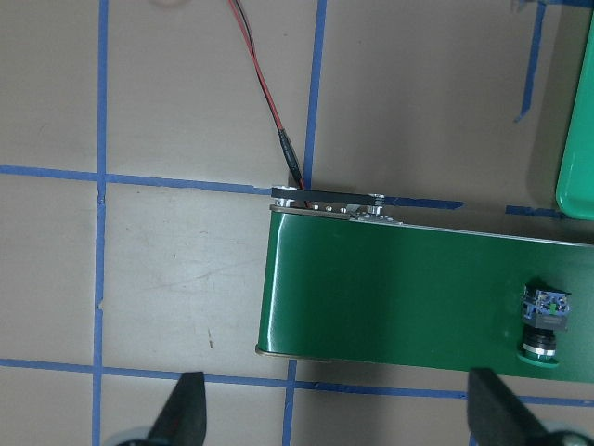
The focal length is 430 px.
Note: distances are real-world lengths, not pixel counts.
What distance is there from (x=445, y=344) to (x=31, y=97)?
1.754ft

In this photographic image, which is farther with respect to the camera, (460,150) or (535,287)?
(460,150)

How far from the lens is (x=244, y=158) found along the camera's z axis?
500 millimetres

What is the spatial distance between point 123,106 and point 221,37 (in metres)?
0.135

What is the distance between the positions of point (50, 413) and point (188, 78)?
448 mm

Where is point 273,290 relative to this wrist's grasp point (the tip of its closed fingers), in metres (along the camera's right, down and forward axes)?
(-0.040, 0.010, 0.284)

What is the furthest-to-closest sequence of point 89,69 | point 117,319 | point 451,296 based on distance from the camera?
point 117,319
point 89,69
point 451,296

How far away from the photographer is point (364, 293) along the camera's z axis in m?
0.445

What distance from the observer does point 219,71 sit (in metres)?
0.486

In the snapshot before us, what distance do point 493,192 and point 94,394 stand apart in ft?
1.796

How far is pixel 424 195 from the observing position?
1.664ft

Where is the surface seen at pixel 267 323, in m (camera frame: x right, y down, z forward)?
(-0.033, 0.103, 0.450)

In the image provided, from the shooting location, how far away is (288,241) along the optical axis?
43.8 centimetres

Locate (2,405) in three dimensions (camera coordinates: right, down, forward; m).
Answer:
(-0.375, 0.228, 0.539)

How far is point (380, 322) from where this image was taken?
44.9cm

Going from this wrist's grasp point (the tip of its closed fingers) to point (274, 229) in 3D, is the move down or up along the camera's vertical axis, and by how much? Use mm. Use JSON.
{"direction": "up", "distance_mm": 53}

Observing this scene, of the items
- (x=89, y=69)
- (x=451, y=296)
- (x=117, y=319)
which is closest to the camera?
(x=451, y=296)

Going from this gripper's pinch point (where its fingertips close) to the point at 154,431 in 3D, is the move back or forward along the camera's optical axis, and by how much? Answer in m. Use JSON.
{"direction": "back", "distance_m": 0.049}

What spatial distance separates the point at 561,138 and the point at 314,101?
290 millimetres

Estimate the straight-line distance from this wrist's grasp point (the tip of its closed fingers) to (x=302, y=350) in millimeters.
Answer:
301

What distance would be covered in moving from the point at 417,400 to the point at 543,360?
165 millimetres

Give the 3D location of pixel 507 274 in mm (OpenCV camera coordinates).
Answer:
(215, 52, 446)

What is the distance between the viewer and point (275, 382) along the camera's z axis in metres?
0.537

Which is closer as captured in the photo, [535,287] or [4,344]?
[535,287]

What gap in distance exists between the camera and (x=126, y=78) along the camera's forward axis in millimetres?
486

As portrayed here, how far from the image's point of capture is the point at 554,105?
0.494 metres

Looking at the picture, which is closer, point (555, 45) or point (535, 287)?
point (535, 287)
